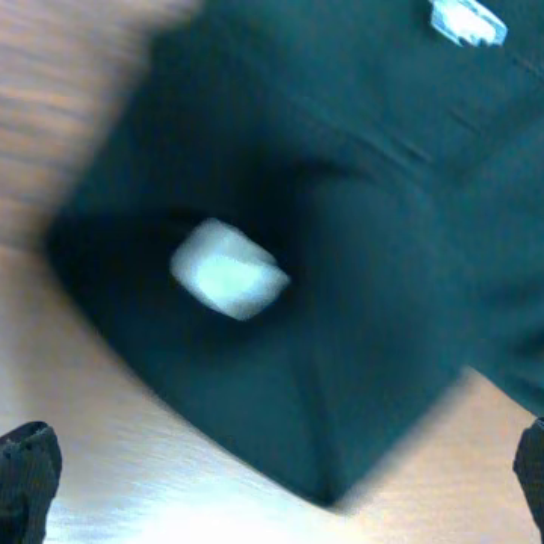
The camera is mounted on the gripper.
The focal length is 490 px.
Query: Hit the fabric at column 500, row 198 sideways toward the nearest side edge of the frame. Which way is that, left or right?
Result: right
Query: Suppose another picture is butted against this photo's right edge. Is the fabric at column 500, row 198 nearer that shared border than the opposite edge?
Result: yes
